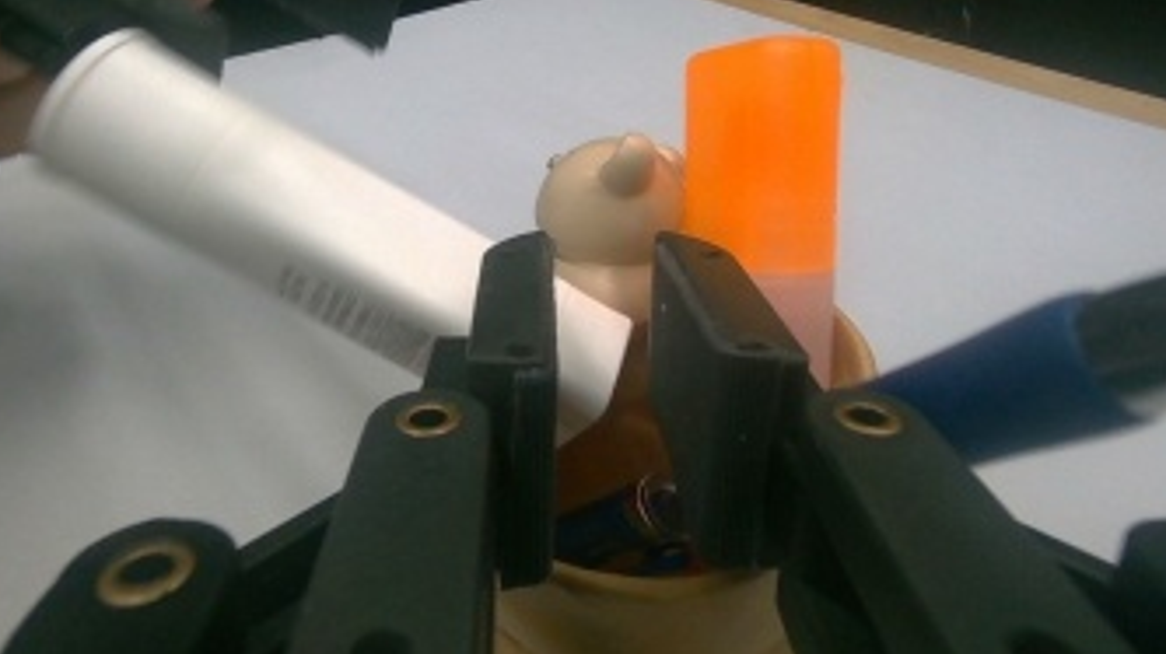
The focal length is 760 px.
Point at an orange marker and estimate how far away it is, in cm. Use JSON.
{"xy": [758, 180], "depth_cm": 10.6}
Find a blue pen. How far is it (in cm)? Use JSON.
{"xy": [1076, 337], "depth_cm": 7.6}
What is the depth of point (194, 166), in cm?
11.8
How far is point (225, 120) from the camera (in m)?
0.12
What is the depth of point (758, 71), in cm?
10.0
